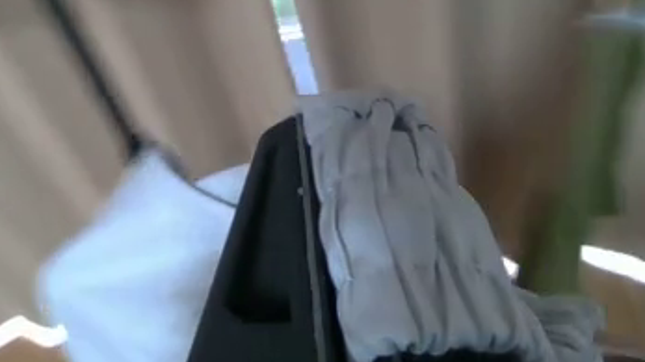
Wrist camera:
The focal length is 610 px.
For this image, determine the depth of the surface at [43, 342]. Report lengths in metres. Just the number.
1.379
Camera distance of the surface at [56, 77]? Report lengths in metres. Just the number.
0.786
Give an estimate of the distance between the surface at [114, 58] and the surface at [328, 15]. Report lengths in metres. Just the number.
0.282
camera to the surface at [15, 201] distance pls
Report lengths in metres. Just the number.
0.996
Say which is nearer to the lens: the surface at [114, 58] or the surface at [10, 175].
surface at [114, 58]
So how far away from us is the surface at [328, 15] in this picture? Report lengths in metres. Just the number.
0.737
What distance is the surface at [460, 130] from the camera at? Report lengths in metres. Just the number.
0.912
Using depth, how far is the surface at [10, 175] from the surface at [460, 130]? Report lengths in metres. Just the number.
0.708
